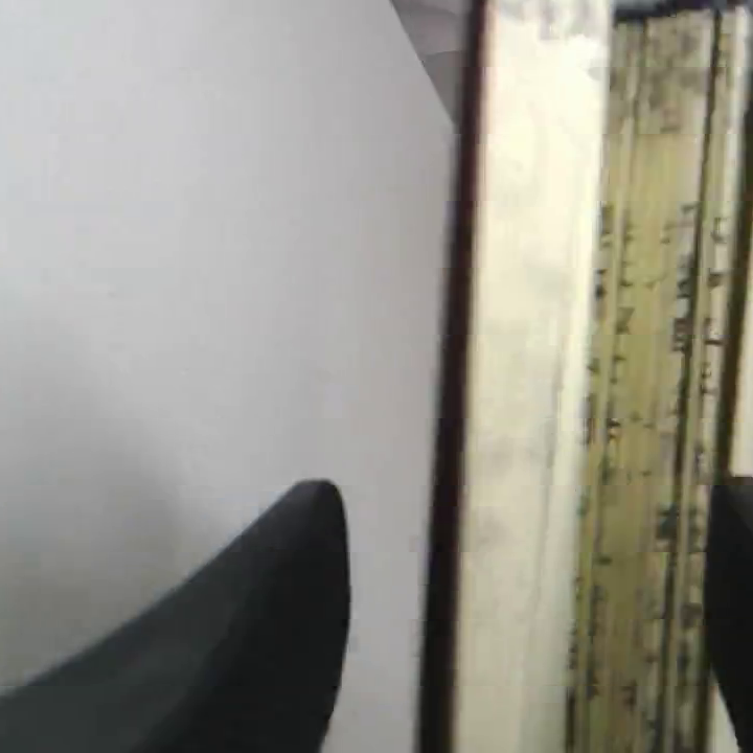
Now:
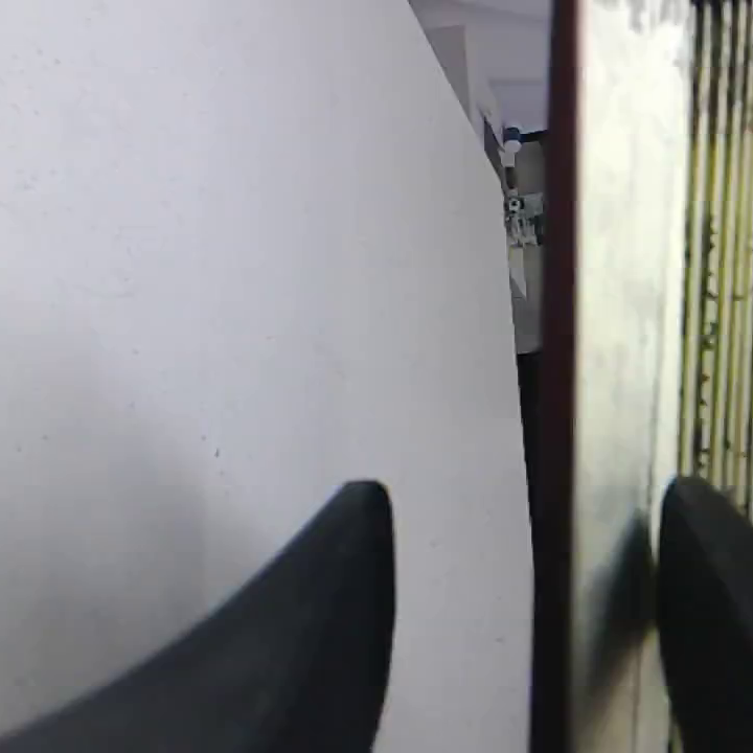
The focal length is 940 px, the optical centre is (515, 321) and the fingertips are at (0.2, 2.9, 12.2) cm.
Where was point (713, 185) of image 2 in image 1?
[633, 182]
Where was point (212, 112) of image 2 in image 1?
[200, 121]
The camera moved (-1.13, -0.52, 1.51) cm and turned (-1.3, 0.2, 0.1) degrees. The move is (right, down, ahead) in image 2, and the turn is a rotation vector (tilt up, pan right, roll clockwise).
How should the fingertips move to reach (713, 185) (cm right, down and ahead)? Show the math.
In image 1: (633, 182)
Lens distortion: small
With the camera's turn undone = (633, 182) rotated by (1.3, -0.2, -0.1) degrees = (630, 160)
Parallax in x = 630 - 713 = -83 px
Pixels from centre = 630 - 515 = 115 px
Depth = (focal length * move right - pixels from centre * move ahead) / parallax = (940 * (-1.13) - 115 * 1.51) / (-83) = (-1062.2 - 173.65) / (-83) = -1235.85 / (-83) = 14.9 cm
Right of the camera = (x - centre x) * depth / focal length = (713 - 515) * 14.9 / 940 = 3.1 cm
Down from the camera = (y - centre y) * depth / focal length = (185 - 321) * 14.9 / 940 = -2.2 cm
Offset = (right, down, depth) - fingertips = (3.1, -2.2, 14.9) - (0.2, 2.9, 12.2) = (2.9, -5.1, 2.7) cm
Between the fingers? no
